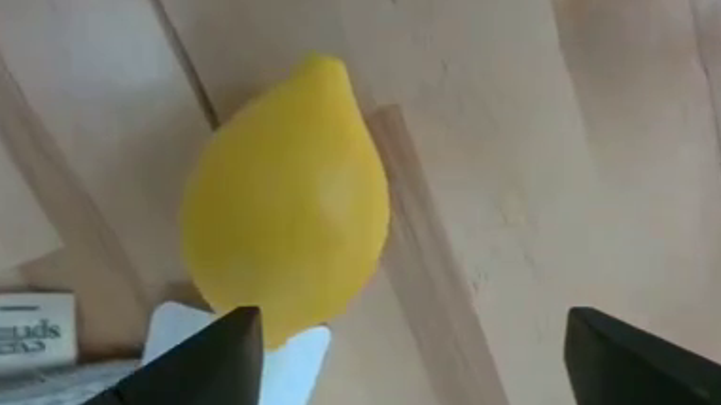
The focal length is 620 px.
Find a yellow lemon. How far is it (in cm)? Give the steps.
Location: (286, 211)
Opposite edges: (194, 283), (375, 146)
Apparent size = sqrt((375 - 194)^2 + (283 - 146)^2) = 227 px
Real size ≈ 5.0 cm
Distance from the camera = focal length * real size / apparent size = 620 * 5.0 / 227 = 13.7 cm
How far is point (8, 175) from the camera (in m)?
0.14
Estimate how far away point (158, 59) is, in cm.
14.1
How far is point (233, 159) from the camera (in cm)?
12.7
